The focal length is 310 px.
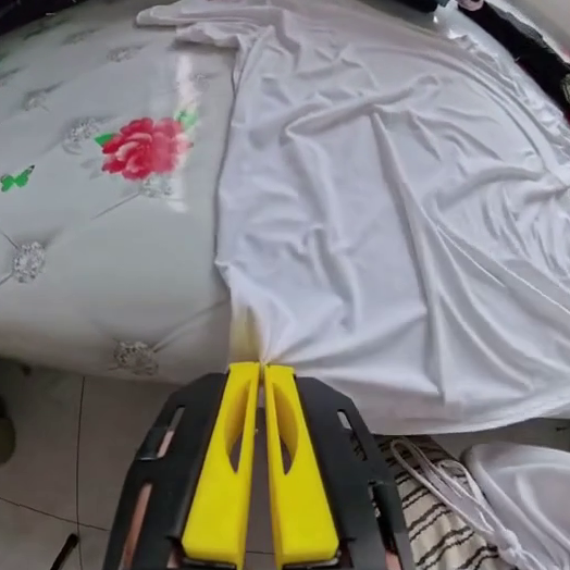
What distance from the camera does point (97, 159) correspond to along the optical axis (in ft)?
0.771

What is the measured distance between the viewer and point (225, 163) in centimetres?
24.6

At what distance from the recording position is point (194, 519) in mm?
53

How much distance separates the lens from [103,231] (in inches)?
8.25

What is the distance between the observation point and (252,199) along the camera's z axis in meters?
0.235

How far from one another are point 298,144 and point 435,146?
0.504 feet

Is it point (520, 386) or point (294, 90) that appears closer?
point (520, 386)

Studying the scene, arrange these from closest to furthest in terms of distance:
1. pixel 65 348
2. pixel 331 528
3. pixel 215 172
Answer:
pixel 331 528
pixel 65 348
pixel 215 172

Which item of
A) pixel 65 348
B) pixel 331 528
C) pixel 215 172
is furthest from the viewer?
pixel 215 172

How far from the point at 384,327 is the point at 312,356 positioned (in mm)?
57

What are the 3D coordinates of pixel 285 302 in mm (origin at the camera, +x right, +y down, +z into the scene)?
(0, 12, 207)

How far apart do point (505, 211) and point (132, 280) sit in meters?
0.370

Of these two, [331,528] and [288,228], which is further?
[288,228]

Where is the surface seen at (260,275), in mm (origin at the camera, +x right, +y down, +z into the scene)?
(-17, -7, 213)

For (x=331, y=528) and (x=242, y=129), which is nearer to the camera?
(x=331, y=528)

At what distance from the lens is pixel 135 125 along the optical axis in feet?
0.834

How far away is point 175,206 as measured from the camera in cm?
22.5

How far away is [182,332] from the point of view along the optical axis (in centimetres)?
20.2

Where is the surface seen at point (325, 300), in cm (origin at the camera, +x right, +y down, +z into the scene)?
(2.8, 1.0, 21.4)

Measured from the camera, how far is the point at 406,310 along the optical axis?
8.85 inches

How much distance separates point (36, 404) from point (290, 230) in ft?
3.646

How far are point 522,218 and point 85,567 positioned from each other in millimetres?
1435

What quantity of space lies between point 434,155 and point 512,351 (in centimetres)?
20.7
